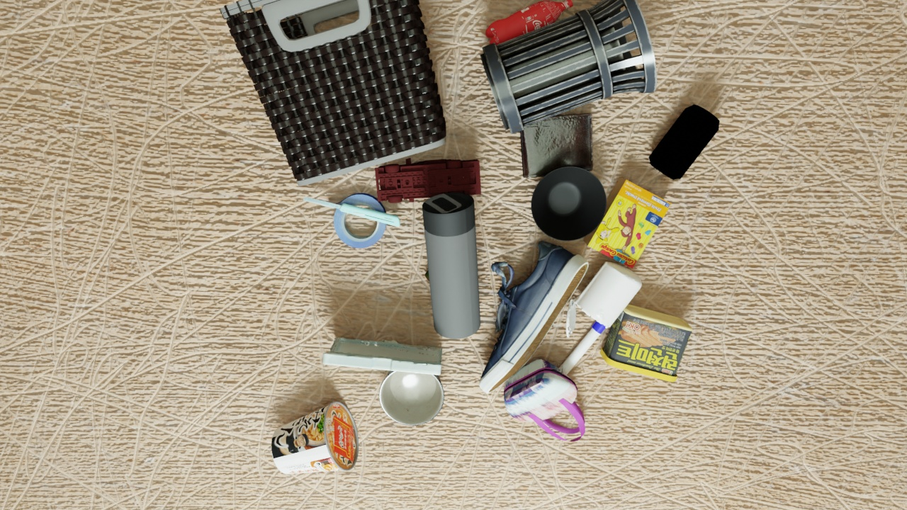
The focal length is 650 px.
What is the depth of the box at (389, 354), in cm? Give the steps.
Edges: (323, 354), (441, 365)
Actual size across the view ≈ 20.5 cm
Size in the image = √((441 − 323)² + (365 − 354)²) = 119 px
Distance = focal length × actual size ÷ size in the image = 650 × 20.5 ÷ 119 = 112.0 cm
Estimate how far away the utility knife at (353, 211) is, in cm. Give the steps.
Edges: (304, 197), (400, 222)
Actual size across the view ≈ 16.6 cm
Size in the image = √((400 − 304)² + (222 − 197)²) = 99 px
Distance = focal length × actual size ÷ size in the image = 650 × 16.6 ÷ 99 = 109.0 cm
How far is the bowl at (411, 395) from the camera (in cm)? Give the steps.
Edges: (379, 397), (443, 397)
Actual size across the view ≈ 11.7 cm
Size in the image = 443 − 379 = 64 px
Distance = focal length × actual size ÷ size in the image = 650 × 11.7 ÷ 64 = 118.8 cm
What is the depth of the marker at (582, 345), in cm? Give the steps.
Edges: (601, 323), (561, 372)
Actual size across the view ≈ 11.4 cm
Size in the image = √((601 − 561)² + (372 − 323)²) = 63 px
Distance = focal length × actual size ÷ size in the image = 650 × 11.4 ÷ 63 = 117.6 cm
